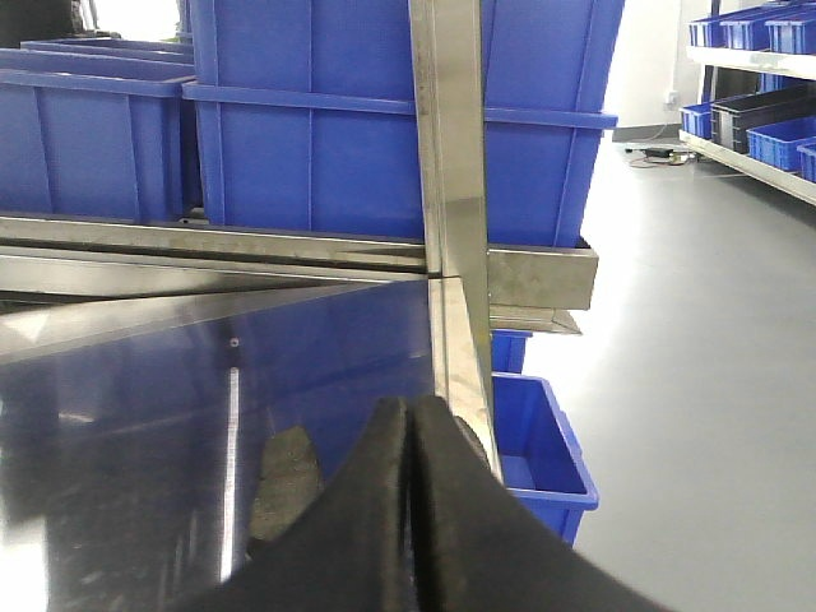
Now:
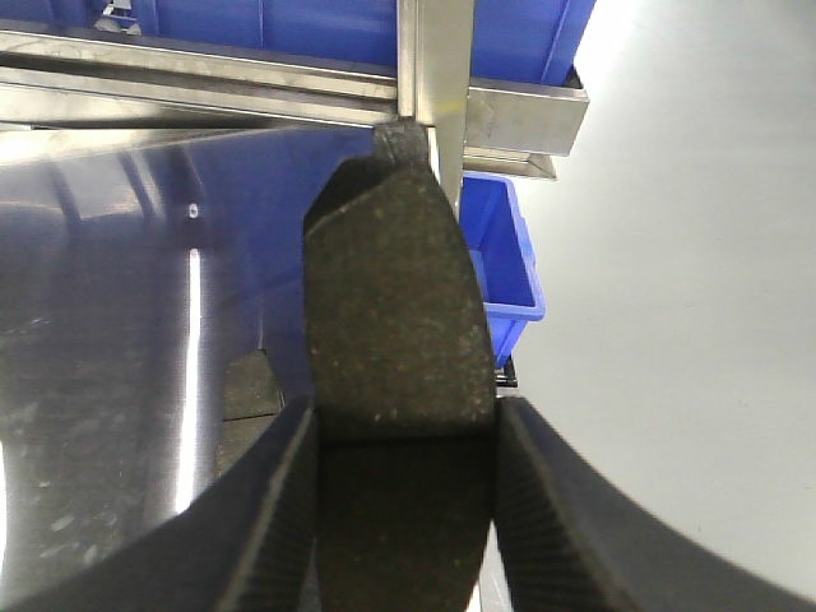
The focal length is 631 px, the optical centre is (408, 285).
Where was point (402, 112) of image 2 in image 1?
[430, 270]
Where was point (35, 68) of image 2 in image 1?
[119, 252]
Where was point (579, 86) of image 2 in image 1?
[587, 246]
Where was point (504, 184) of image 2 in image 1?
[540, 382]
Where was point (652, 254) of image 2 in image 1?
[710, 464]
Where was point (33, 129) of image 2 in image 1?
[111, 300]
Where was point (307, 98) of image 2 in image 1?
[348, 266]
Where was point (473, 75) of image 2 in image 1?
[491, 240]
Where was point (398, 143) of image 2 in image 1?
moved
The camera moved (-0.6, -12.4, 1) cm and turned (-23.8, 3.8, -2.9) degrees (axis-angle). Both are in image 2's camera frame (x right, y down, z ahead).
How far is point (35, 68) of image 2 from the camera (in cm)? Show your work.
In image 1: (119, 252)
Lens distortion: small
With the camera's turn undone = (119, 252) rotated by (23.8, -3.8, 2.9) degrees = (35, -60)
Shift in y = -60 - 68 = -128 px
Pixels from centre = -60 - 285 = -345 px
Depth = (focal length · move down - pixels from centre · move ahead) / shift = (631 · (-12.4) - (-345) · 1) / (-128) = (-7824.4 - (-345)) / (-128) = -7479.4 / (-128) = 58.4 cm
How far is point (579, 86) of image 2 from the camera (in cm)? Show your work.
In image 1: (587, 246)
Lens distortion: small
With the camera's turn undone = (587, 246) rotated by (23.8, -3.8, 2.9) degrees = (569, -28)
Shift in y = -28 - 86 = -114 px
Pixels from centre = -28 - 285 = -313 px
Depth = (focal length · move down - pixels from centre · move ahead) / shift = (631 · (-12.4) - (-313) · 1) / (-114) = (-7824.4 - (-313)) / (-114) = -7511.4 / (-114) = 65.9 cm
